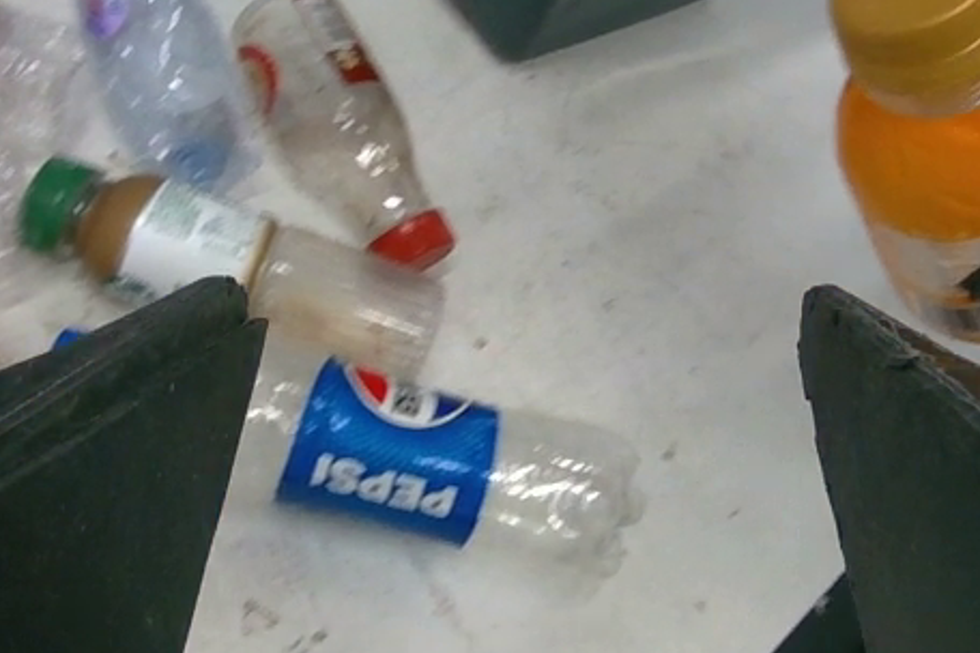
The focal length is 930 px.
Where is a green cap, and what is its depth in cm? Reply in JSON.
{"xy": [61, 183], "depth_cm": 36.3}
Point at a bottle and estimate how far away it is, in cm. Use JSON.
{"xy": [966, 117], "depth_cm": 22.0}
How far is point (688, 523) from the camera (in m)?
0.444
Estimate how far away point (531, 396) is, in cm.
44.7
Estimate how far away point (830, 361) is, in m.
0.132
